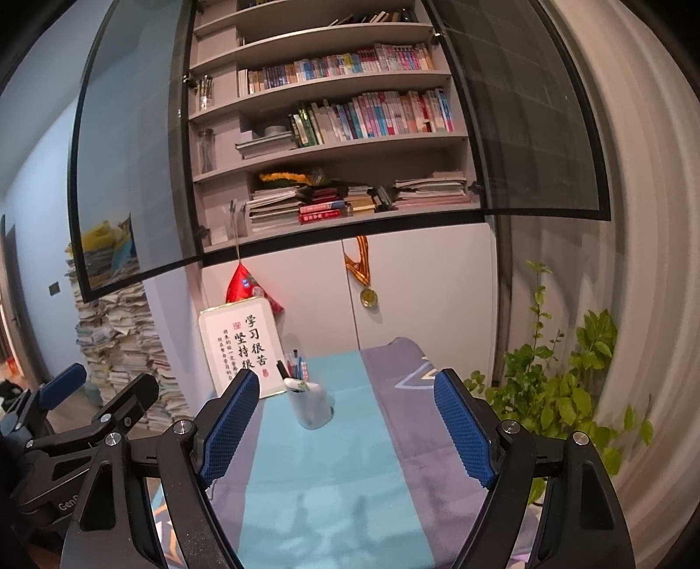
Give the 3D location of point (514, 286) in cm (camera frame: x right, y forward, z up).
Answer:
(63.4, 88.5, 4.5)

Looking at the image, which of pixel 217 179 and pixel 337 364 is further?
pixel 217 179

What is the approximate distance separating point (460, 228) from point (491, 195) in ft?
0.587

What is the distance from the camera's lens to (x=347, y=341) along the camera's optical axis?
3.092 ft

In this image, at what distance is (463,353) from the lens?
0.961 m

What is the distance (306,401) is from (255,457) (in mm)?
150

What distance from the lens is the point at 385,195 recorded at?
990 millimetres

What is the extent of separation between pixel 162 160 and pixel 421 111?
0.988m

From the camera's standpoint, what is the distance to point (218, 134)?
2.653 feet

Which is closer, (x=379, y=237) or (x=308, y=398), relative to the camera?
(x=308, y=398)

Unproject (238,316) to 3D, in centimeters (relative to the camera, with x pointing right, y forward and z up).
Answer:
(-26.9, 62.3, -4.3)

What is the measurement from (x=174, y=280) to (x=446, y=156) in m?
1.179

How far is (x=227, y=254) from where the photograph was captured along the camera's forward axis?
2.875ft

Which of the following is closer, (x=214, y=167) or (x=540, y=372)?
(x=540, y=372)

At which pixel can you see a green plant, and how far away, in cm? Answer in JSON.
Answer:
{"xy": [565, 394], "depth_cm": 48.6}

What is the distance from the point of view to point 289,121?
895 millimetres

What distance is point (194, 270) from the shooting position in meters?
0.842

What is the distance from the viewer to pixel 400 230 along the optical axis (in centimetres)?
85.2
